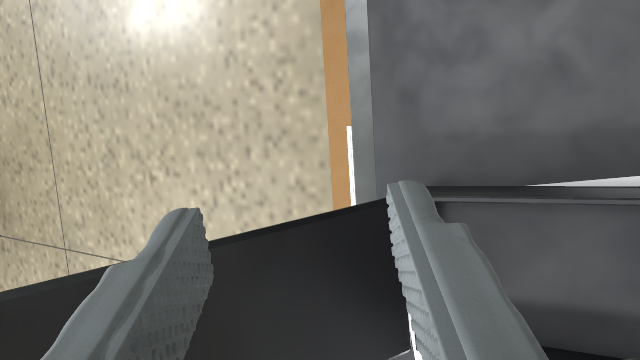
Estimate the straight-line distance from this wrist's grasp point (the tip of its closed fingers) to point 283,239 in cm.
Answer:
13.8

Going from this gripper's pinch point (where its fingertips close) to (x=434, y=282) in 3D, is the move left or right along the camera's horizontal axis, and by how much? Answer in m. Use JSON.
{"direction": "right", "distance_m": 0.029}

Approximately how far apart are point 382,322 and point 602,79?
18.3cm

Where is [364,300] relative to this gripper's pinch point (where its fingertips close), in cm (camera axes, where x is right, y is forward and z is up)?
(3.3, 17.0, -5.5)

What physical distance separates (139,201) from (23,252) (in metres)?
0.886

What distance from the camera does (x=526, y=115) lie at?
346 millimetres

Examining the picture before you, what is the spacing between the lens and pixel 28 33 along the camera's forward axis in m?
2.289

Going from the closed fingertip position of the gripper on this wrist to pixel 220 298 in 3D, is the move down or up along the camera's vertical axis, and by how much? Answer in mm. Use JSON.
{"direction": "down", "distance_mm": 44}

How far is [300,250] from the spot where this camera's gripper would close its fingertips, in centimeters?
14.5

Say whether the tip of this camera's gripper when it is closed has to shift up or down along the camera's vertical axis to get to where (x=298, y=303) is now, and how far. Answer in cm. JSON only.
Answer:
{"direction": "down", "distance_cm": 5.1}

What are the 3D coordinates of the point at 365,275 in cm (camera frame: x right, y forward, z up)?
(2.7, 35.5, -5.6)

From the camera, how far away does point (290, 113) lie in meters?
1.624

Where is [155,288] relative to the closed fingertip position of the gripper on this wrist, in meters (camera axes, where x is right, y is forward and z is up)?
(-0.030, -0.051, -0.008)

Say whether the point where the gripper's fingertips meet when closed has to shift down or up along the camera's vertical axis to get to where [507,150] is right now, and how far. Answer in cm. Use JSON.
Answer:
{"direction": "up", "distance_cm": 3.3}

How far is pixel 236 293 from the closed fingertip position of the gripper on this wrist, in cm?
13.5

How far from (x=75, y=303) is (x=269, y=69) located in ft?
4.657

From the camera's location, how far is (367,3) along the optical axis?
393 millimetres

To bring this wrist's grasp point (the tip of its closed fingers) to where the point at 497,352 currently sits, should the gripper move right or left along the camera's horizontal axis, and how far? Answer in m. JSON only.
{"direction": "right", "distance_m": 0.034}

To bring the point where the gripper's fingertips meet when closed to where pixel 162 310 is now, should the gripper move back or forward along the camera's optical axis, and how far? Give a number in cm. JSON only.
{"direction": "back", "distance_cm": 4.8}

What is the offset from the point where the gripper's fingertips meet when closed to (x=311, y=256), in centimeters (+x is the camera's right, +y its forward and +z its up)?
(0.2, 14.7, -2.6)
